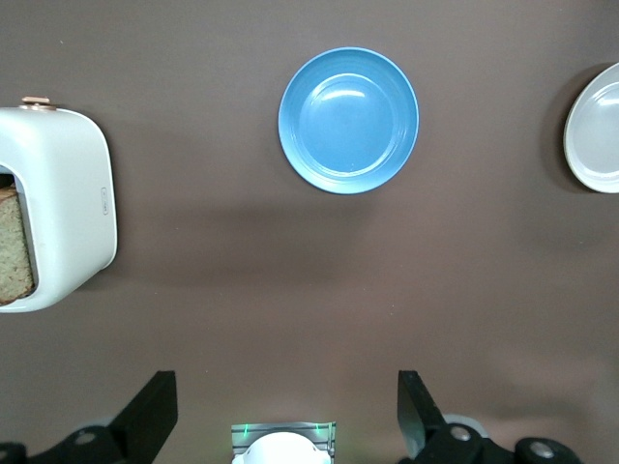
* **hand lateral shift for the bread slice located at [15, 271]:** Left: 30.2 cm
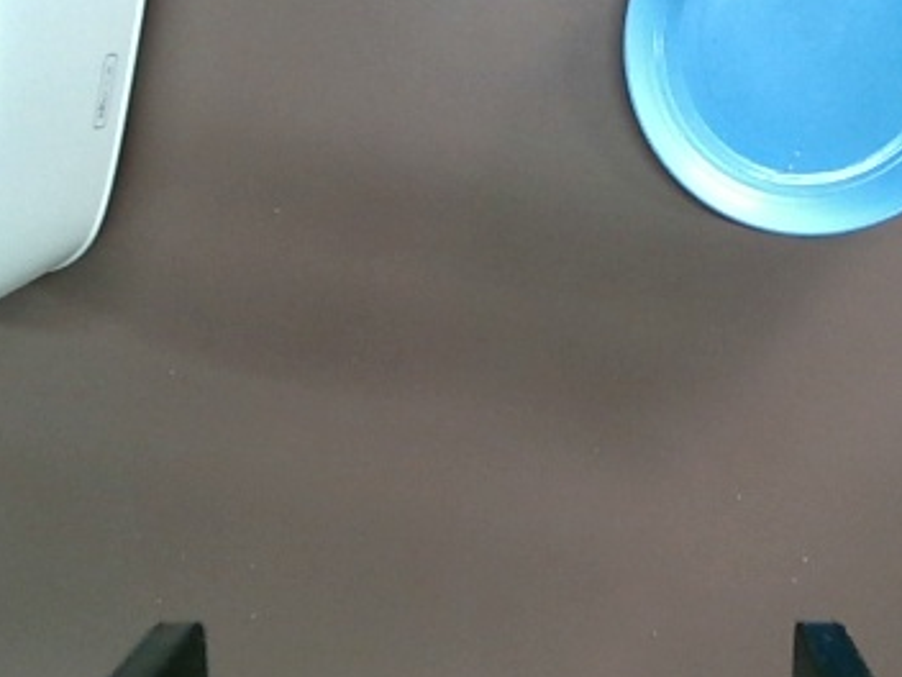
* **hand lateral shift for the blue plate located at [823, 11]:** Right: 14.2 cm
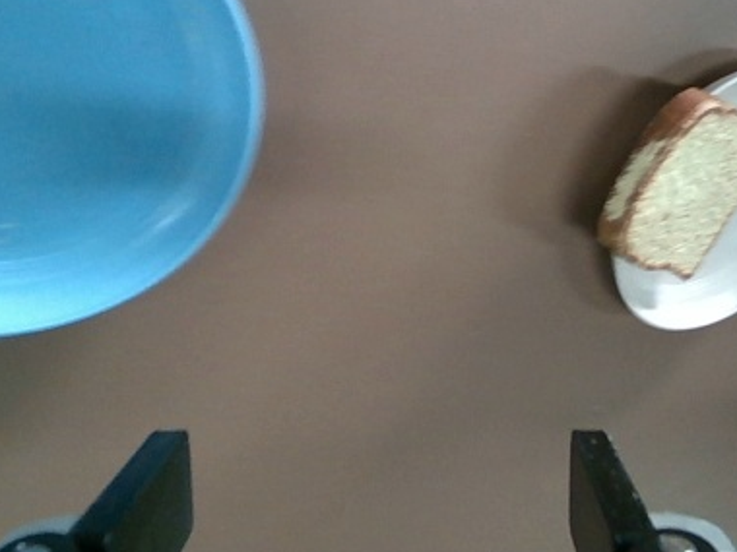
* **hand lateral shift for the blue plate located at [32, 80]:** Left: 14.6 cm
